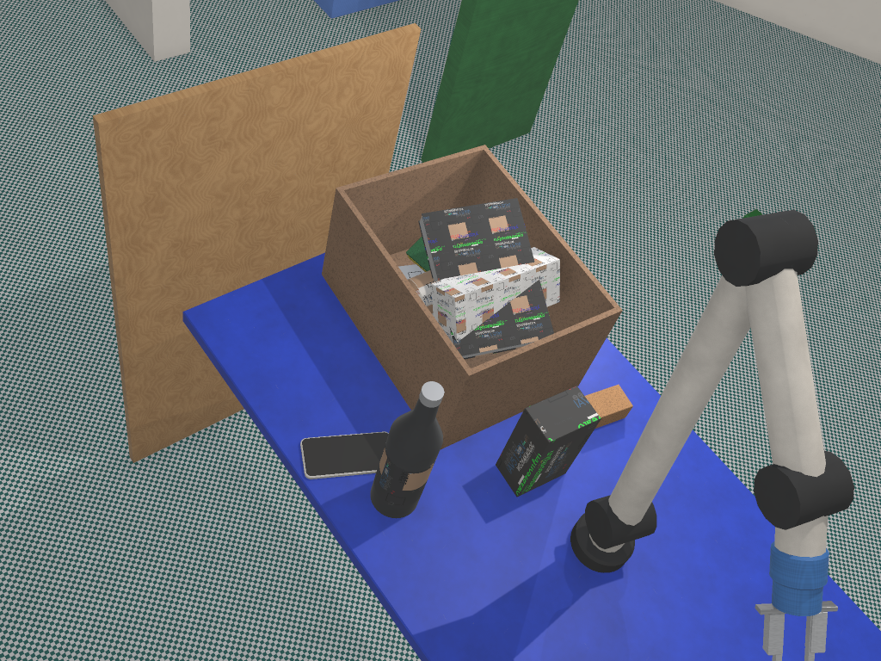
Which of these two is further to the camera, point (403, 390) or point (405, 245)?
point (405, 245)

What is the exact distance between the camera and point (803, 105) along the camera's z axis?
3.974 metres

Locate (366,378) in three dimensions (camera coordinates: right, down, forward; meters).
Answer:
(-0.125, 0.080, 1.582)

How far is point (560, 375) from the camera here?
1571 millimetres

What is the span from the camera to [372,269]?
1511 millimetres

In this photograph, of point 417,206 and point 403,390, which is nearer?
point 403,390

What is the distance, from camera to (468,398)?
1423 mm

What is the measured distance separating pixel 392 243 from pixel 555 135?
1949 millimetres

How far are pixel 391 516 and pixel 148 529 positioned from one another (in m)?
1.094

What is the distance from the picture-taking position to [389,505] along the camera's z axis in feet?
4.629

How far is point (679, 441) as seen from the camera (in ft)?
4.039

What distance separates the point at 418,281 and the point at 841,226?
2.561 metres

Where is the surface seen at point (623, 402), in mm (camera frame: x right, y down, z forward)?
(313, 123, 1613)

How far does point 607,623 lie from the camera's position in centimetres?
140.9

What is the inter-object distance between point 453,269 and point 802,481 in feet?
2.164

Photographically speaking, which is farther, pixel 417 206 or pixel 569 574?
pixel 417 206

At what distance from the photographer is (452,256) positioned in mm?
1515
